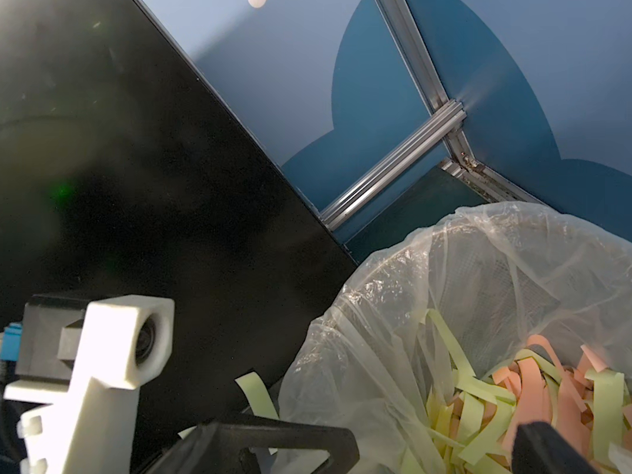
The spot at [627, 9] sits 26.3 cm from the camera.
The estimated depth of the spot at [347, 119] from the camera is 68.2 cm.
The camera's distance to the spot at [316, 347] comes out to 29.5 cm.
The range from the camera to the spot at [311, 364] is 28.7 cm.
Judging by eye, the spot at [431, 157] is 74.9 cm from the camera.
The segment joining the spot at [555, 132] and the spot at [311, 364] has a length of 39.2 cm.
